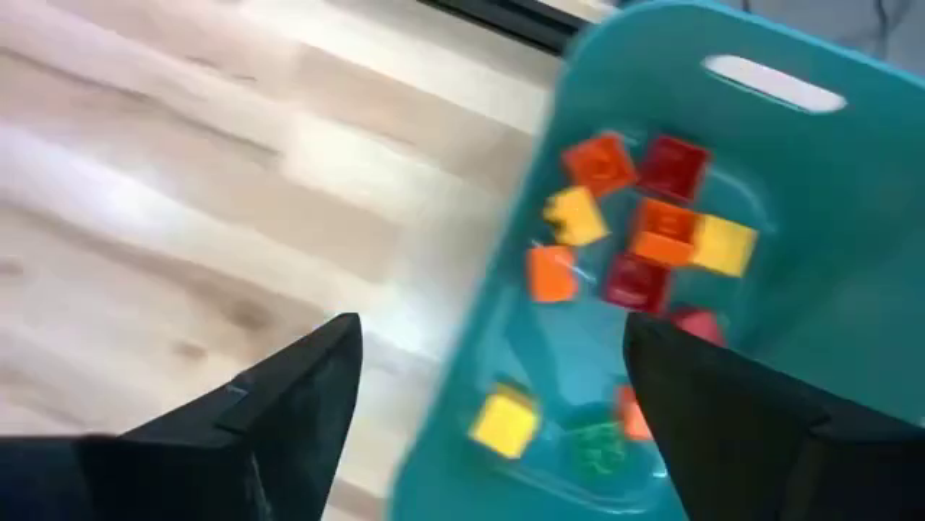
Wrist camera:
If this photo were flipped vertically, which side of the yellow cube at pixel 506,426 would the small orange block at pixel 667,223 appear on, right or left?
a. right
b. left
a
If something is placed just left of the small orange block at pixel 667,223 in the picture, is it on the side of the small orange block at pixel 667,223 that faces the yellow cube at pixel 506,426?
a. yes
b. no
a
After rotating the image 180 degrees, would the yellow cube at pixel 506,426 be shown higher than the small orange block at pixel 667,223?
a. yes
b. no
a
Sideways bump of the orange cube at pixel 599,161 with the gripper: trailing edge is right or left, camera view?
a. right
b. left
b
